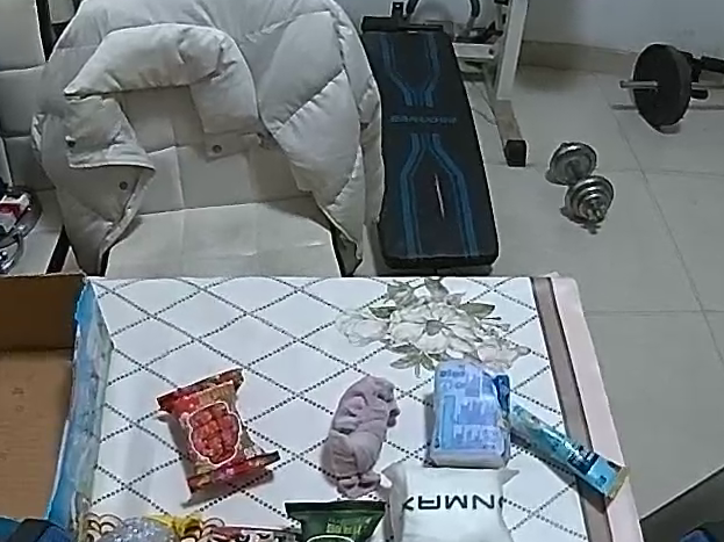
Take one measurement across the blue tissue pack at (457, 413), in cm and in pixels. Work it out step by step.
Real size ≈ 7.5 cm
Edge pixels: (425, 413), (508, 415)
Apparent size = sqrt((508 - 425)^2 + (415 - 413)^2) = 83 px
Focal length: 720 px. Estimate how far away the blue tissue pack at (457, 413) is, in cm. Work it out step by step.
Distance = focal length * real size / apparent size = 720 * 7.5 / 83 = 65.1 cm
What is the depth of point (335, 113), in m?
1.150
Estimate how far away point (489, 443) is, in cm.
61.9
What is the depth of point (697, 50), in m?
2.426
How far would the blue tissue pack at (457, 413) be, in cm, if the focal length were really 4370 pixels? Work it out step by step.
Distance = focal length * real size / apparent size = 4370 * 7.5 / 83 = 394.9 cm
